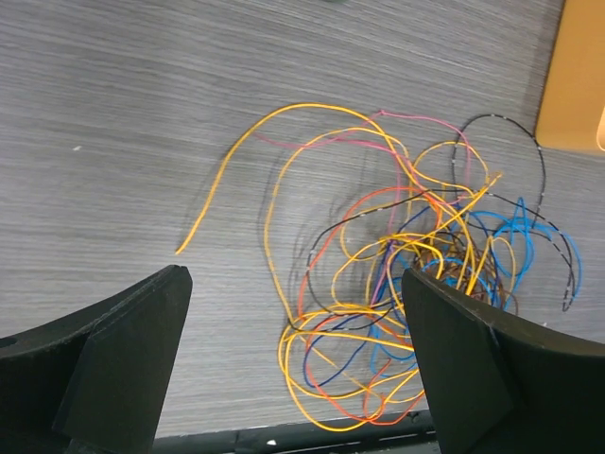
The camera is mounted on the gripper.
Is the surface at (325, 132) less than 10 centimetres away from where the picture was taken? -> Nope.
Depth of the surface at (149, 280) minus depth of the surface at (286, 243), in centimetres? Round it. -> Around -17 centimetres.
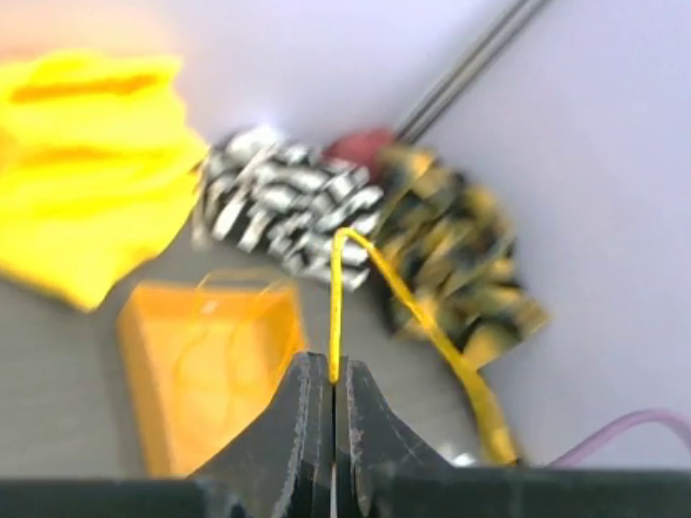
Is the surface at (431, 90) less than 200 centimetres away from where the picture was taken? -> Yep.
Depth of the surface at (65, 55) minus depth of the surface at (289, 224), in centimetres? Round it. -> Around -19 centimetres.
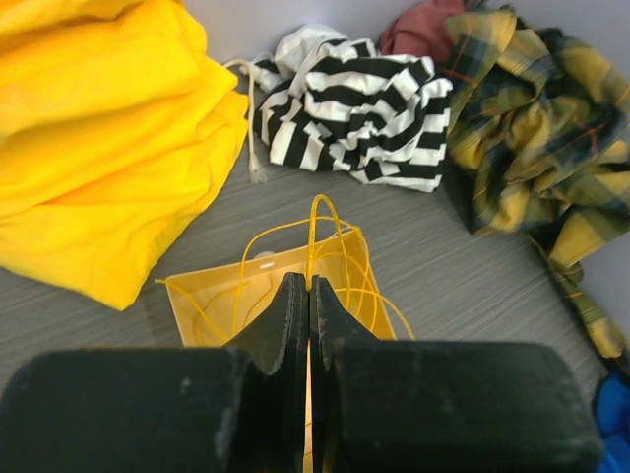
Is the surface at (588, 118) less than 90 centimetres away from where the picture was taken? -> Yep.
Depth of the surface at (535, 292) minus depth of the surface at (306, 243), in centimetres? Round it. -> Around 8 centimetres.
